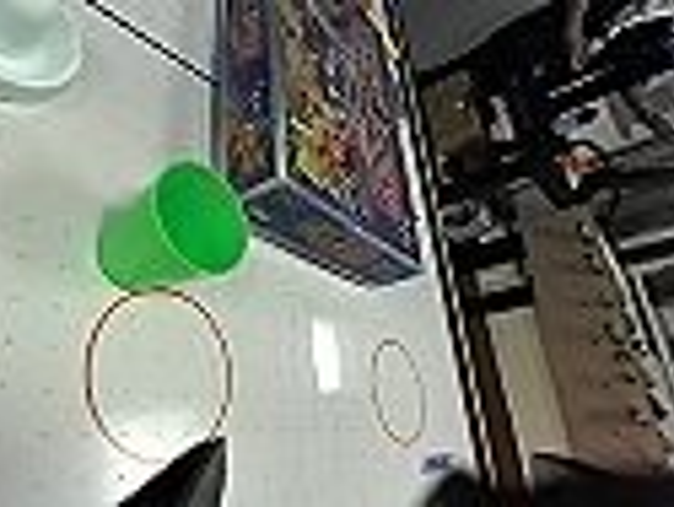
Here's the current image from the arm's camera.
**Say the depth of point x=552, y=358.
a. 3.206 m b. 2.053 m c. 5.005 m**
b. 2.053 m

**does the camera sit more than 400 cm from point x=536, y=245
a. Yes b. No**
b. No

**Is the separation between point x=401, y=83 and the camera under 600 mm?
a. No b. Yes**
a. No

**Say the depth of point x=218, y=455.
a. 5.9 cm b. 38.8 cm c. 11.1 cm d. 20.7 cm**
c. 11.1 cm

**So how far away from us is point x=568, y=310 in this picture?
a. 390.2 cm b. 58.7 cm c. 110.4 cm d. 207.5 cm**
d. 207.5 cm

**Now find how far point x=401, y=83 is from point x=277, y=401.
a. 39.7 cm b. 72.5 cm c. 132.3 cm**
b. 72.5 cm

